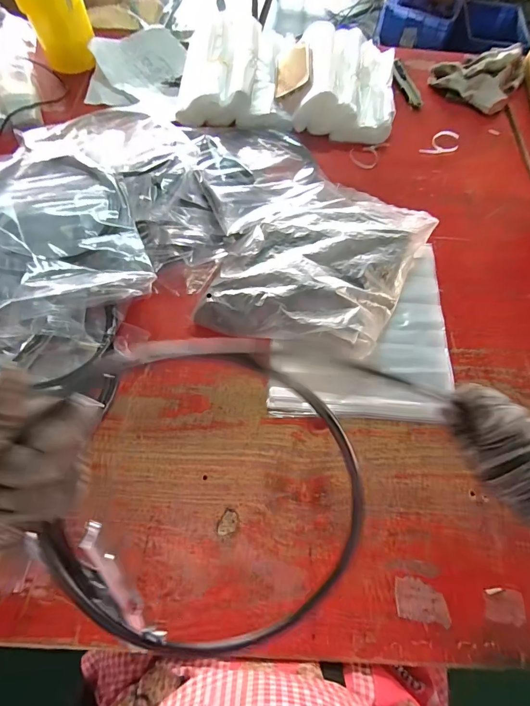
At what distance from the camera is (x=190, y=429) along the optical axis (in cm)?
50.2

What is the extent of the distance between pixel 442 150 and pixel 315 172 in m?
0.279

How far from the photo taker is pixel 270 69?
0.793 metres

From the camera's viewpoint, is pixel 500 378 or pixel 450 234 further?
pixel 450 234

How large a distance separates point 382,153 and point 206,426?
639 millimetres

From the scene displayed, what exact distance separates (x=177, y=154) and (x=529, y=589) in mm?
789

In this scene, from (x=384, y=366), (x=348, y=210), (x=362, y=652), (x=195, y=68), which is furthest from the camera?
(x=195, y=68)

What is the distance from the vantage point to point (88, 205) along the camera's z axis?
21.20 inches

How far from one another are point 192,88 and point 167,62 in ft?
0.548

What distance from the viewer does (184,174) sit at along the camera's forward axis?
62.7 centimetres

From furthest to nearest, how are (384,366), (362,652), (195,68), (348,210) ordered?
(195,68), (348,210), (384,366), (362,652)

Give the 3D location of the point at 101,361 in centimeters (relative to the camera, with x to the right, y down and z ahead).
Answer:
(-23.1, 1.3, 51.6)

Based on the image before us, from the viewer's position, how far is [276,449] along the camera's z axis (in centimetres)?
49.3

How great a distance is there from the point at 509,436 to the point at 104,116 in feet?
2.795

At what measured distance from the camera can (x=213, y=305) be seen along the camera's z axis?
532 mm

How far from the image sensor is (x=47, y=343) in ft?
1.618

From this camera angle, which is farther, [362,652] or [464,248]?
[464,248]

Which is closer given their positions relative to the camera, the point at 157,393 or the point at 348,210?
the point at 157,393

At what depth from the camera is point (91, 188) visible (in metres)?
0.548

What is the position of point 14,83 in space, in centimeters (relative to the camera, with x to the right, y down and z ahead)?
(-48.3, -52.0, 70.4)

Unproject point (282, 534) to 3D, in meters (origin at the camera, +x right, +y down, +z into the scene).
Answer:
(0.022, 0.223, 0.448)

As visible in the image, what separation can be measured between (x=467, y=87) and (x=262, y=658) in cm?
107.6

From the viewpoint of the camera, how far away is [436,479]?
1.577ft
